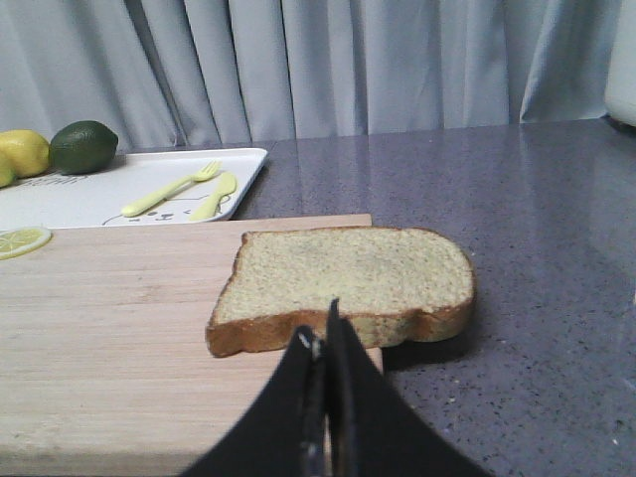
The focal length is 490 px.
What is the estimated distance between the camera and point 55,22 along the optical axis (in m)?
0.71

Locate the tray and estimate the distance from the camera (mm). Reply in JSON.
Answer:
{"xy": [61, 189], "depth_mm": 589}

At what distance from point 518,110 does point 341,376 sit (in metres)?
0.74

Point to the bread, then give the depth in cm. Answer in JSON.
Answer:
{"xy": [348, 283], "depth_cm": 26.4}

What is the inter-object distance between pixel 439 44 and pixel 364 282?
54.0 cm

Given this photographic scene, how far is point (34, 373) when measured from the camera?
0.25 metres

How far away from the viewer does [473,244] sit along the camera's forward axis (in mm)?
375

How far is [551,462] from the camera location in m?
0.19

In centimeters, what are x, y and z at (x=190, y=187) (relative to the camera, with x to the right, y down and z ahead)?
(-14.2, -4.5, 55.7)

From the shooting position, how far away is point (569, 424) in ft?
0.69

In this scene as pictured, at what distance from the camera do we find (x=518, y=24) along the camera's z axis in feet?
2.25

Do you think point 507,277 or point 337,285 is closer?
point 337,285

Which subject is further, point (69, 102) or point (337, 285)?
point (69, 102)

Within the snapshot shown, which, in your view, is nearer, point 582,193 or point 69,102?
point 582,193

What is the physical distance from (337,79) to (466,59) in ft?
0.61

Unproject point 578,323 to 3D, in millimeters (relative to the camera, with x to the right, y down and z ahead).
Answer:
(146, 53, 273)

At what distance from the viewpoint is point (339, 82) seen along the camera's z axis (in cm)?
73.9

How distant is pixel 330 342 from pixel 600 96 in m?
0.76

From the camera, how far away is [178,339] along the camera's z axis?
10.32 inches
